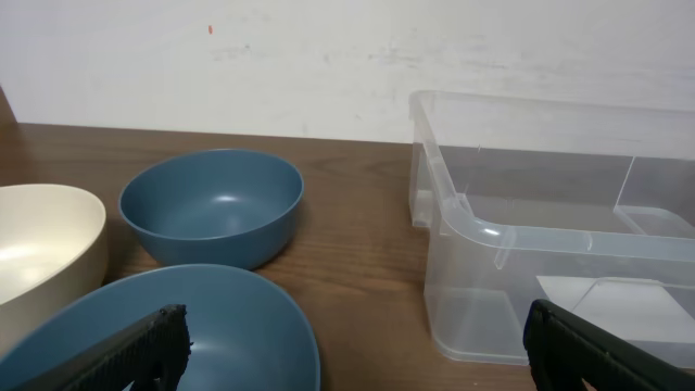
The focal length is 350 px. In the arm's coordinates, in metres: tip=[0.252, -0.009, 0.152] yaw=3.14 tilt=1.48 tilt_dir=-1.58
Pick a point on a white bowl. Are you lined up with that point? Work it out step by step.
White bowl: pixel (51, 213)
Going straight down, the gripper lands: below the picture
Offset right in the picture ≈ -0.274 m
Offset up in the picture ≈ 0.211 m
Picture right, in the arm's axes = (cos(yaw), sin(yaw)) = (cos(3.14), sin(3.14)) = (-1.000, 0.002)
Picture up, in the arm's axes = (-sin(yaw), cos(yaw)) = (-0.002, -1.000)
Move = offset right * picture right + offset up * picture up = -0.274 * (-1.000, 0.002) + 0.211 * (-0.002, -1.000) = (0.274, -0.212) m
New position = tip + move = (0.252, -0.009) + (0.274, -0.212) = (0.526, -0.221) m
Length of the move = sqrt(0.274^2 + (-0.212)^2) = 0.346 m
Lined up (within 0.02 m)? 0.346 >= 0.02, so no
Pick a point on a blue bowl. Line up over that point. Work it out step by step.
Blue bowl: pixel (209, 205)
Going straight down, the gripper lands: below the picture
Offset right in the picture ≈ -0.147 m
Offset up in the picture ≈ 0.272 m
Picture right, in the arm's axes = (cos(yaw), sin(yaw)) = (cos(3.14), sin(3.14)) = (-1.000, 0.002)
Picture up, in the arm's axes = (-sin(yaw), cos(yaw)) = (-0.002, -1.000)
Move = offset right * picture right + offset up * picture up = -0.147 * (-1.000, 0.002) + 0.272 * (-0.002, -1.000) = (0.146, -0.272) m
New position = tip + move = (0.252, -0.009) + (0.146, -0.272) = (0.398, -0.281) m
Length of the move = sqrt(0.146^2 + (-0.272)^2) = 0.309 m
Lined up before the move (within 0.02 m)? 0.309 >= 0.02, so no
